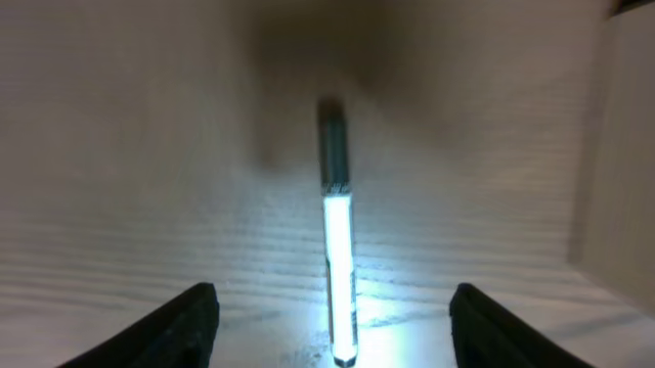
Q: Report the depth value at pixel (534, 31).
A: It's roughly 16.4 cm from the lens.
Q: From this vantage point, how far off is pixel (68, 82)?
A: About 16.6 cm.
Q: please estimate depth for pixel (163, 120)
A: Maybe 17.0 cm.
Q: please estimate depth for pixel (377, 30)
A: The camera is 16.3 cm from pixel (377, 30).
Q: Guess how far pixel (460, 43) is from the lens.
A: 16.5 cm from the camera.
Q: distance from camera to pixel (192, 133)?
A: Pixel (192, 133) sits about 17.1 cm away.
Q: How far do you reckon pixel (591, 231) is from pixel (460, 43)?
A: ~12.8 cm
